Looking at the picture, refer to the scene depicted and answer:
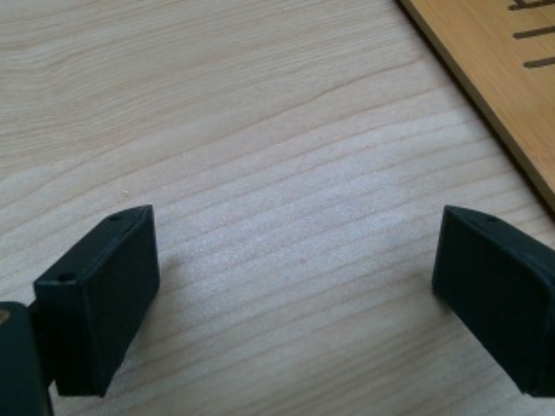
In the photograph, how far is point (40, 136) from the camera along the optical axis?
4.82 inches

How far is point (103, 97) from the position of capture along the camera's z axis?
13.2cm

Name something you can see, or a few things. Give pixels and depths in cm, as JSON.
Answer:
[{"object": "flat board", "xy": [550, 104], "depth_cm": 12.9}]

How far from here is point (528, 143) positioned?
0.120 metres

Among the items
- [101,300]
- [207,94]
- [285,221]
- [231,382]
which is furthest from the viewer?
[207,94]

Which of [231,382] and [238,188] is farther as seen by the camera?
[238,188]

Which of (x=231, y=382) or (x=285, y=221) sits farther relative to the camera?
(x=285, y=221)

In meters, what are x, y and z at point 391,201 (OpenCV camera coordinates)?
(0.035, -0.002, 0.118)

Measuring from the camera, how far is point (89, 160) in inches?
4.67

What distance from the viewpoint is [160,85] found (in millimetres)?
136

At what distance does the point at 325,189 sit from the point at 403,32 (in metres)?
0.085

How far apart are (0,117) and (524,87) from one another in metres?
0.182

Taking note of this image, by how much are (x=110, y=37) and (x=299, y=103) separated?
0.083 meters

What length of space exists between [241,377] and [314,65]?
0.112 m

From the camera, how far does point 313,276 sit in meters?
0.105

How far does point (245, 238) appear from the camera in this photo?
0.109m

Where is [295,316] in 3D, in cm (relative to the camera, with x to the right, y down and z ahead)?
(0.5, 2.9, 9.9)

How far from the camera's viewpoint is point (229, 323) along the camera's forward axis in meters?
0.097
